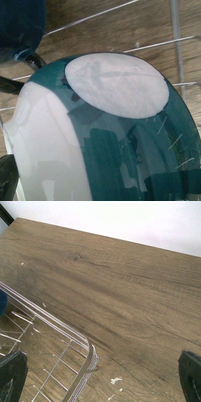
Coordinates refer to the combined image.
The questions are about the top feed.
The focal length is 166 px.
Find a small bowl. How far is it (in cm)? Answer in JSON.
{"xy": [118, 126], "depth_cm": 6.4}
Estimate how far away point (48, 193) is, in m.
0.07
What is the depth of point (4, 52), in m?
0.12
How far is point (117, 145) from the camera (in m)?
0.06
